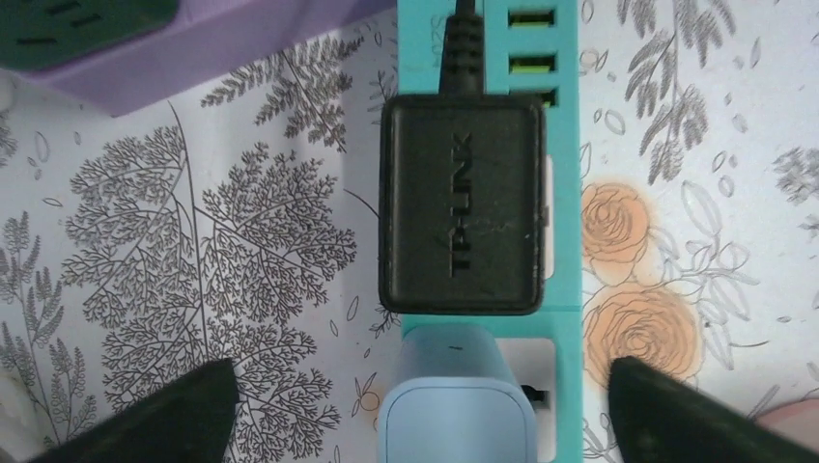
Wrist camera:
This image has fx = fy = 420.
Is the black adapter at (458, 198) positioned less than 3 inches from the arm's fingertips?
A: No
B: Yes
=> B
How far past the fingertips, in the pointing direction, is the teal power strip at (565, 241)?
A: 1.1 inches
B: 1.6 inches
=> A
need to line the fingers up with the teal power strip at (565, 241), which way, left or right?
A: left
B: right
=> B
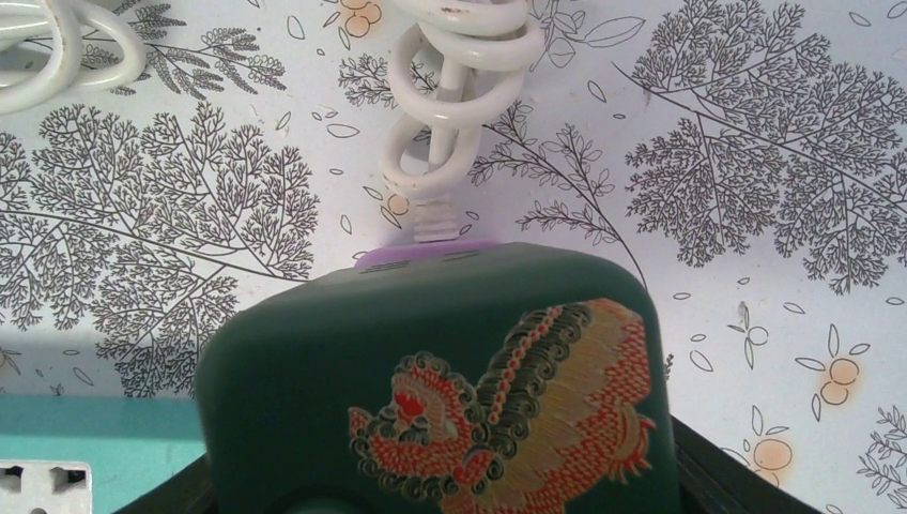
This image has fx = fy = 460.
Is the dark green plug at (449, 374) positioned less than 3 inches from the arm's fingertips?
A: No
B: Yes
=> B
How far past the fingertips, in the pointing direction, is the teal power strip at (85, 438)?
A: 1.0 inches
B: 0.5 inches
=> A
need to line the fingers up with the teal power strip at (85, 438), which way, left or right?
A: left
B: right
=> A
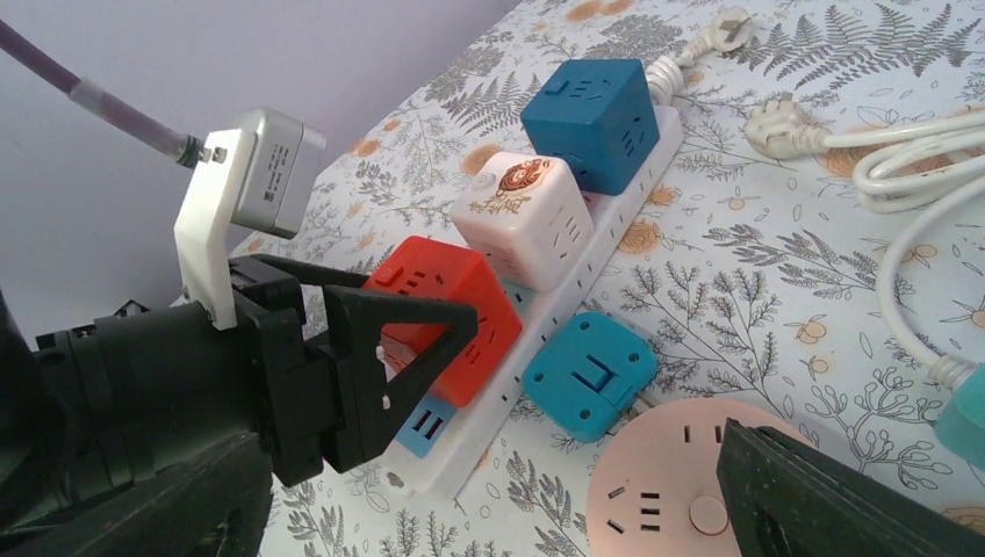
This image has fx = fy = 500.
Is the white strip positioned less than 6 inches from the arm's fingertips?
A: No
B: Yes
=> A
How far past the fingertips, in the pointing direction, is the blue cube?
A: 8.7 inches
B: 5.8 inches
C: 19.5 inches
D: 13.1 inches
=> A
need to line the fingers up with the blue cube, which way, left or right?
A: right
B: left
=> A
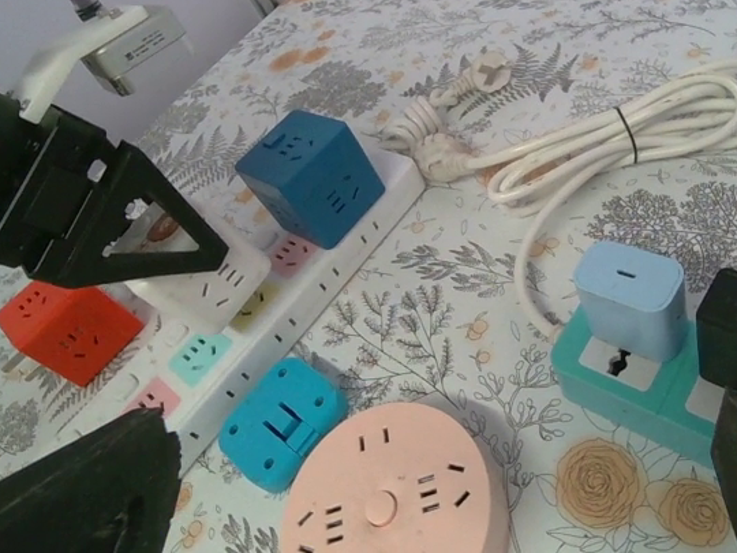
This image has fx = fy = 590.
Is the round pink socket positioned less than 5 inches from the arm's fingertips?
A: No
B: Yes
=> A
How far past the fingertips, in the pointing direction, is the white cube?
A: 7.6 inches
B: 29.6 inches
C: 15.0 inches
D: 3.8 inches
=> A
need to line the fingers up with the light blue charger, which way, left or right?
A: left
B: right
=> B
